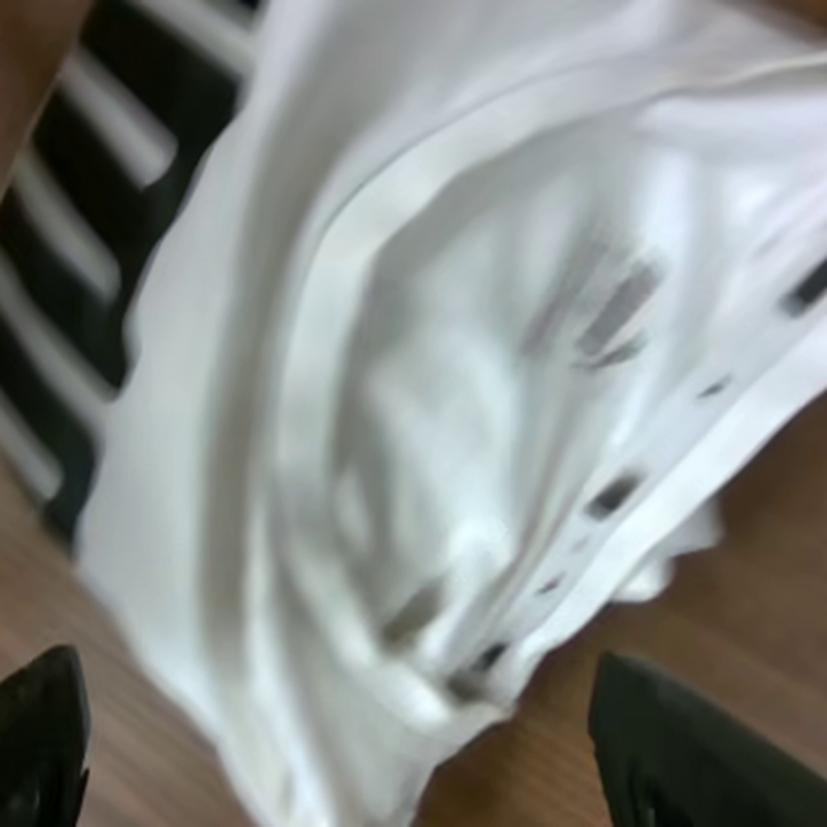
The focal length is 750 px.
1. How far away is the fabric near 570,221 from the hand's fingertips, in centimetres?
12.3
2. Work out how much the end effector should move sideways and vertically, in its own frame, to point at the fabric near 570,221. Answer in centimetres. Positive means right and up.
[5.0, 3.9]
